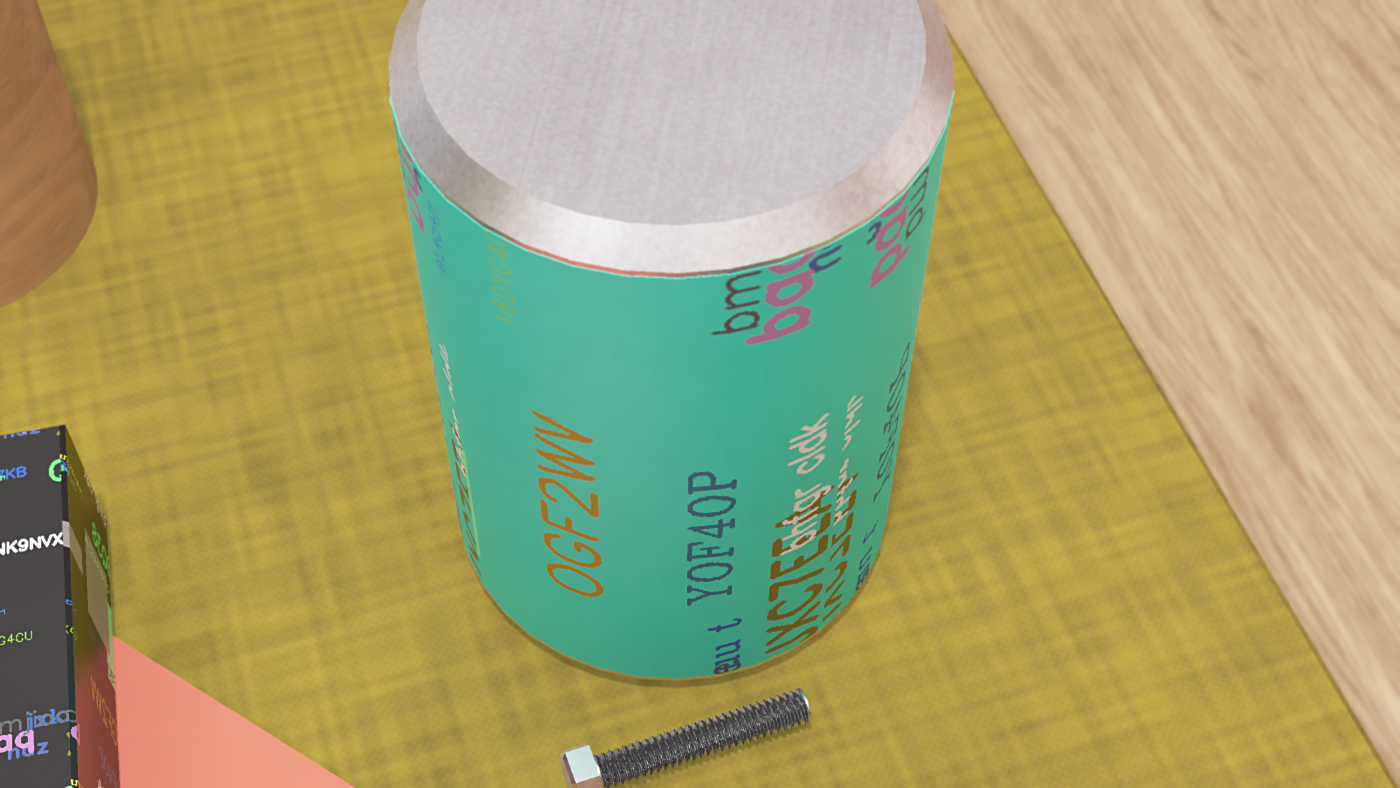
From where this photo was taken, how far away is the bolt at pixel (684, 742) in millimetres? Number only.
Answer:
308
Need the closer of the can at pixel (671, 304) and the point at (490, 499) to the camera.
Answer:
can at pixel (671, 304)
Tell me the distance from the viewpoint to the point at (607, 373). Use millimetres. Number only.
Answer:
253
